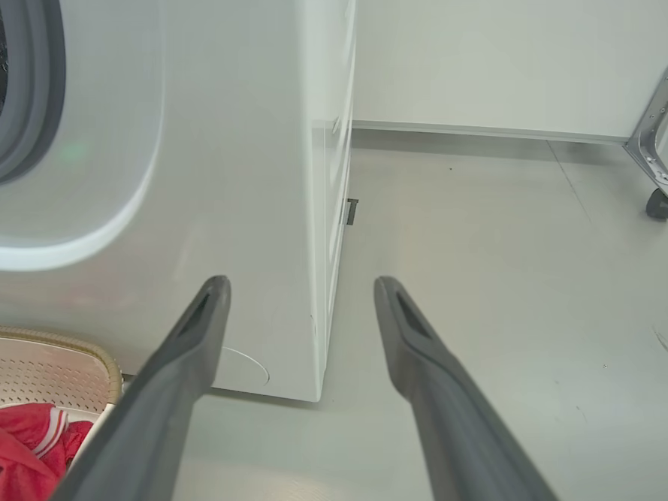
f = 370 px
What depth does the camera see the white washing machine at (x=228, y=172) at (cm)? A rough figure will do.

20 cm.

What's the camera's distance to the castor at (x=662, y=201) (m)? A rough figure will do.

0.71 m.

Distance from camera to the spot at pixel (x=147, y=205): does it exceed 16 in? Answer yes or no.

No.

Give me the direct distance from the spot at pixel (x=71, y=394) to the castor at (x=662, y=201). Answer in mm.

961 mm.

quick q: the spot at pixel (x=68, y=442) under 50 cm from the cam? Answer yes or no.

Yes.

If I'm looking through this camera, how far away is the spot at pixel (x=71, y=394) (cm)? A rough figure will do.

37 cm.

